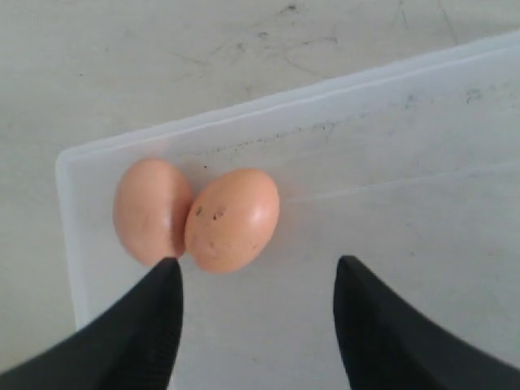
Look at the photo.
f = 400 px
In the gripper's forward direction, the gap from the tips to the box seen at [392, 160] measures 8.8cm.
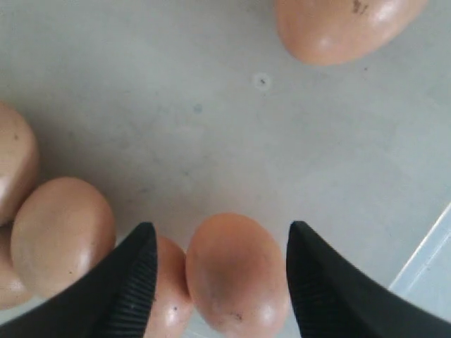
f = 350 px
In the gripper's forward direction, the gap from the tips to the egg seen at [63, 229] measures 2.2cm.
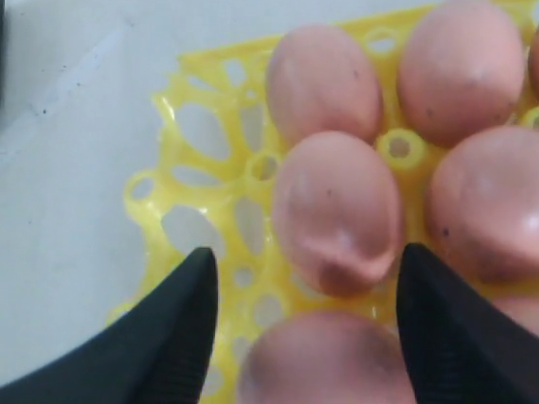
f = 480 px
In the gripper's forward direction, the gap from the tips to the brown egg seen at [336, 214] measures 1.7cm.
